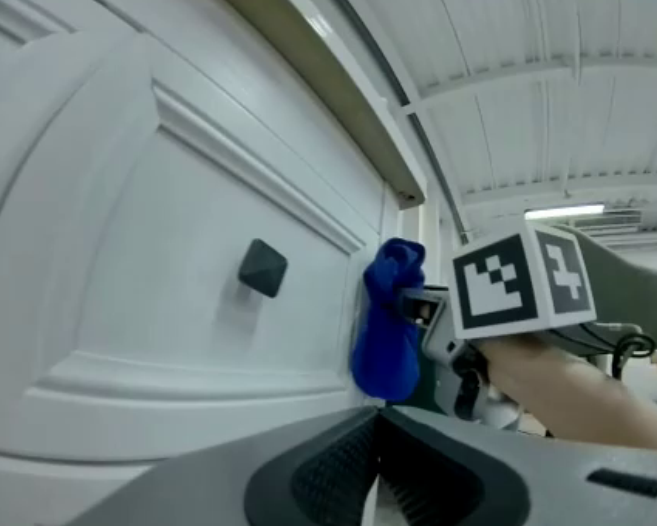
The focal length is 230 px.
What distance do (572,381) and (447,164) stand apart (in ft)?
10.381

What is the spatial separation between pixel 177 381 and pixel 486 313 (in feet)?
0.607

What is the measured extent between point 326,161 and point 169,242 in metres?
0.169

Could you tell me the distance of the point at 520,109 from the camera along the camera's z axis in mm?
1753

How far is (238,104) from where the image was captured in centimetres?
16.0

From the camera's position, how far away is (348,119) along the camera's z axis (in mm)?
263

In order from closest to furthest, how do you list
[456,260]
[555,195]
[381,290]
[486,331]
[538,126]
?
[486,331]
[456,260]
[381,290]
[538,126]
[555,195]

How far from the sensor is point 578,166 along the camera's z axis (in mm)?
1901

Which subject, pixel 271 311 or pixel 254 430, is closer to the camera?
pixel 254 430

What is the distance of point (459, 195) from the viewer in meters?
3.140

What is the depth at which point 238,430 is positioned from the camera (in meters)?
0.126

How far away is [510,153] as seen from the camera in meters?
2.286

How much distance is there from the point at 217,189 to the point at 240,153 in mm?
30

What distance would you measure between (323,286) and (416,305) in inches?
3.57

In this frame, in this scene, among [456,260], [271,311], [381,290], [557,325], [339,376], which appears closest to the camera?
[557,325]

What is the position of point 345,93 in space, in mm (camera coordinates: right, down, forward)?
(11, -187, 234)

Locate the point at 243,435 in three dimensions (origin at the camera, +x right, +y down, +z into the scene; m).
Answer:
(-0.060, 0.108, 0.127)

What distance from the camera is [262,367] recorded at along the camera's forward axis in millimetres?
157

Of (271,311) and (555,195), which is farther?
(555,195)

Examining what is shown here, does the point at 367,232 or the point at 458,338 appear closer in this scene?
the point at 458,338

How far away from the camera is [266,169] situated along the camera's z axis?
17.5cm

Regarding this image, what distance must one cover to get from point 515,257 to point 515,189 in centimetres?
382.4

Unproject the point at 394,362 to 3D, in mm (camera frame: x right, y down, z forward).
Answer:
(70, 109, 230)
